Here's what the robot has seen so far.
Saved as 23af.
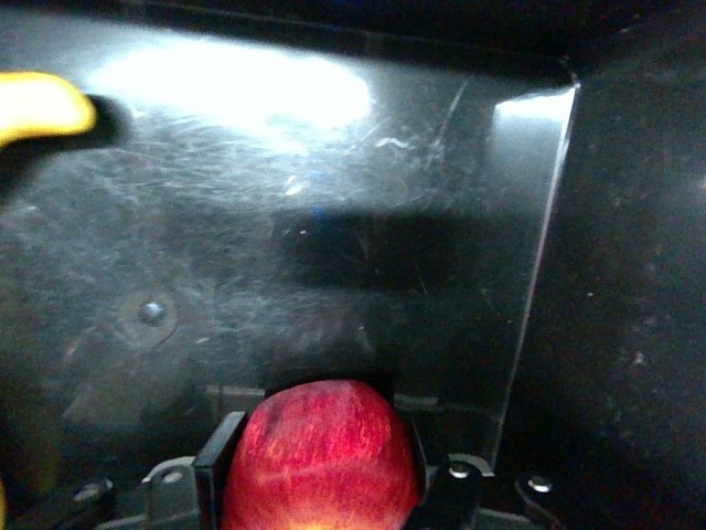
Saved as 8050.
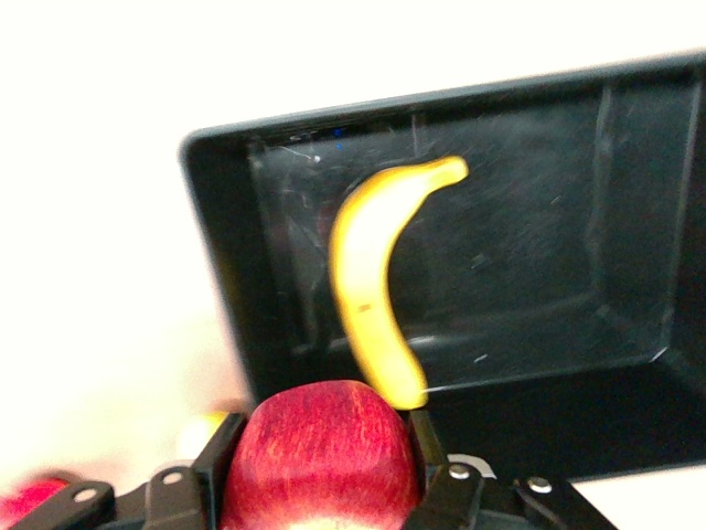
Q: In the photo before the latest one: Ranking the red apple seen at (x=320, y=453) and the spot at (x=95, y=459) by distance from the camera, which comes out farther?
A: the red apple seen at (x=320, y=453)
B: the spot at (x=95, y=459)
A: B
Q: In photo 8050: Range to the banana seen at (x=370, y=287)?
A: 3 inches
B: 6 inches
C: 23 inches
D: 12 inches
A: D
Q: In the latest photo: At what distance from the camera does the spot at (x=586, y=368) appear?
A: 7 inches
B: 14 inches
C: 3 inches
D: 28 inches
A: B
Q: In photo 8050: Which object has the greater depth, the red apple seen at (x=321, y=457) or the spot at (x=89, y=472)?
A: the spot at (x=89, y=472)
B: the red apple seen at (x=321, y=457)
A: A
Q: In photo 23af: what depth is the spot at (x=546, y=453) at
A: 7 inches.
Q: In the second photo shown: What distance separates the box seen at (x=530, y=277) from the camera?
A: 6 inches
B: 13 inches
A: B
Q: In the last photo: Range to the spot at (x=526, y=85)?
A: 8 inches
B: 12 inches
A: A
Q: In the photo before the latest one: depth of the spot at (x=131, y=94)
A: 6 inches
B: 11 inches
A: A
